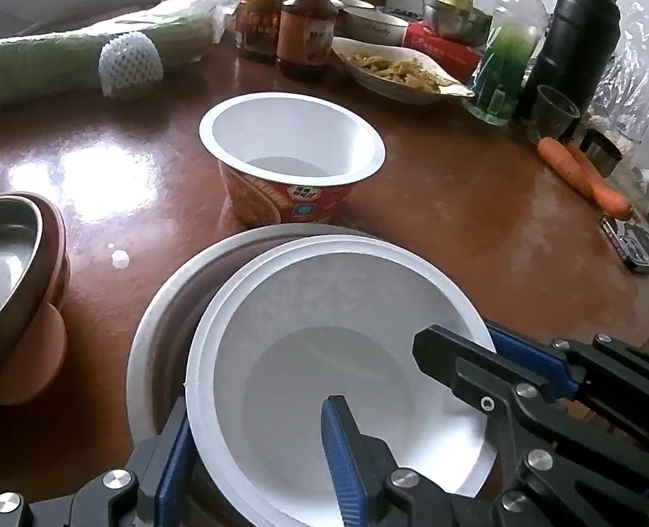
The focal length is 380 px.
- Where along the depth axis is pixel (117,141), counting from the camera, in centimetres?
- about 27.0 cm
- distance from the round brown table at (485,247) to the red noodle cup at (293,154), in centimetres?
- about 15.8 cm
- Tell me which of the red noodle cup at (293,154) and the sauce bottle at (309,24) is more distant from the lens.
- the sauce bottle
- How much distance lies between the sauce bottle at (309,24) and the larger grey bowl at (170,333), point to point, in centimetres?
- about 36.7 cm
